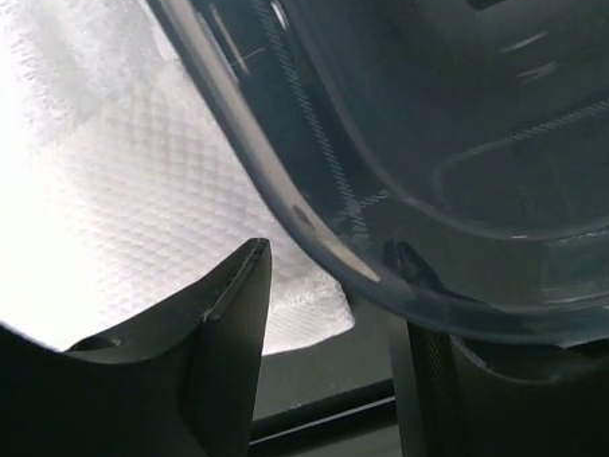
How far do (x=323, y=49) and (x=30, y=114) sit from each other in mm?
95

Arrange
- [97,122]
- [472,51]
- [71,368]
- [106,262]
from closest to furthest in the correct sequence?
[71,368] → [472,51] → [97,122] → [106,262]

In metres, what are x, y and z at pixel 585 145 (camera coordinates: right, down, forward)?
(0.084, -0.025, 0.151)

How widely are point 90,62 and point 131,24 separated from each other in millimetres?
18

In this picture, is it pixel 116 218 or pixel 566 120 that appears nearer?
pixel 566 120

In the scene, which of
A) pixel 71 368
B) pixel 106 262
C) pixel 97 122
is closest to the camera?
pixel 71 368

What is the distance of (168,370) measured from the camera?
0.065 m

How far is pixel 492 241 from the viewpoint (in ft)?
0.550

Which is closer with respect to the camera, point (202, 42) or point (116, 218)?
point (202, 42)

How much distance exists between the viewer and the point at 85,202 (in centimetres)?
18.1

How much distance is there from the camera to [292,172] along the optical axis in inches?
6.31

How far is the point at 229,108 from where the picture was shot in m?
0.160

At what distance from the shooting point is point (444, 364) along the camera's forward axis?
8.0 centimetres

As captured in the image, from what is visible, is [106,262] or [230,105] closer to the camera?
[230,105]

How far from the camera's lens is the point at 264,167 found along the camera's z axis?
0.535 feet

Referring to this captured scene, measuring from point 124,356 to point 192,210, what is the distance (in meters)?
0.111

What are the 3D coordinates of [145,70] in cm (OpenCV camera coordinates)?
(-4.7, -4.7, 15.8)

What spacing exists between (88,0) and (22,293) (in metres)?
0.112

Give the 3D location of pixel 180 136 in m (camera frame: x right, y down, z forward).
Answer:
(-0.039, -0.029, 0.166)

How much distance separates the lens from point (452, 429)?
0.238 ft

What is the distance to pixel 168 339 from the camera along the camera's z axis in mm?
80

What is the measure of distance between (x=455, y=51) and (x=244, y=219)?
85 mm

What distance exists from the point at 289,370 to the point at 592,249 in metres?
0.116
